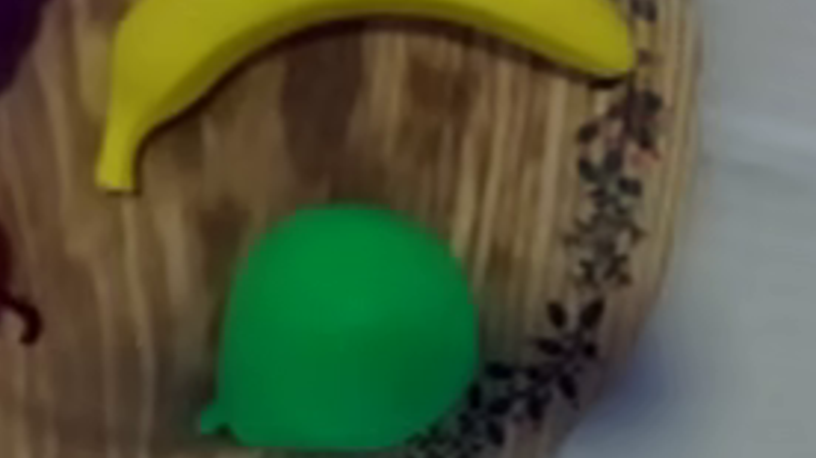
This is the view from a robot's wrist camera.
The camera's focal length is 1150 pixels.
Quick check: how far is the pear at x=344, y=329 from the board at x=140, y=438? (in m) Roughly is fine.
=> 0.10
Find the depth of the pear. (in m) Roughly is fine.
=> 0.31
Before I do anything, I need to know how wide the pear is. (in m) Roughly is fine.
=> 0.07
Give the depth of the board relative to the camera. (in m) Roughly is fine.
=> 0.38
